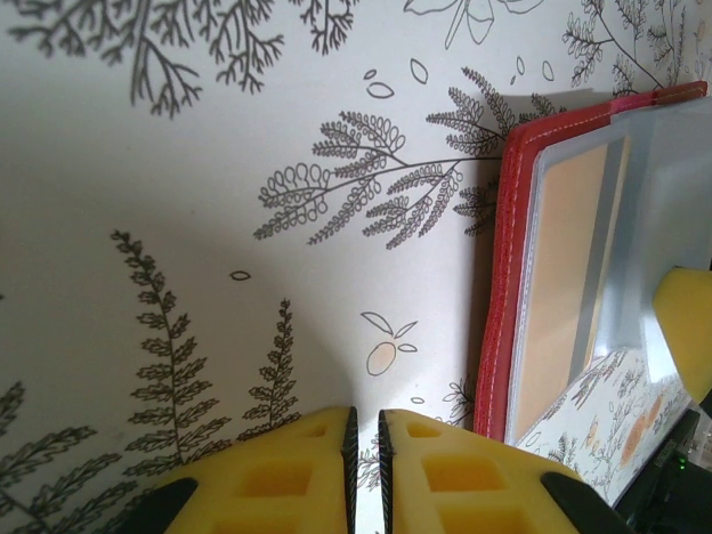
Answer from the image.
Input: is the spot at pixel column 467, row 310 further away than 25 centimeters from cam
A. Yes B. No
Output: B.
Input: The spot at pixel column 488, row 233 vs the spot at pixel column 355, row 26: how much deeper into the scene is the first?
A. 2.4 centimeters B. 4.1 centimeters
Output: B.
Input: Estimate the distance from the camera to the spot at pixel column 672, row 226.
A. 21.2 centimeters B. 14.8 centimeters C. 7.2 centimeters D. 10.4 centimeters
Output: B.
Input: How far into the scene is the spot at pixel column 614, row 417, counting from the camera?
A. 24.9 centimeters B. 17.7 centimeters C. 12.6 centimeters
Output: A.
Input: If I drew a straight line from the spot at pixel column 672, row 226 to the spot at pixel column 614, row 417, how long would it be?
A. 27.7 centimeters B. 14.6 centimeters
Output: B.
Input: What's the depth of the spot at pixel column 702, row 294 in this frame?
A. 23.2 centimeters B. 13.4 centimeters
Output: B.
Input: Estimate the distance that separates the spot at pixel column 355, row 26 and the spot at pixel column 518, row 27.
A. 10.2 centimeters B. 4.8 centimeters
Output: B.
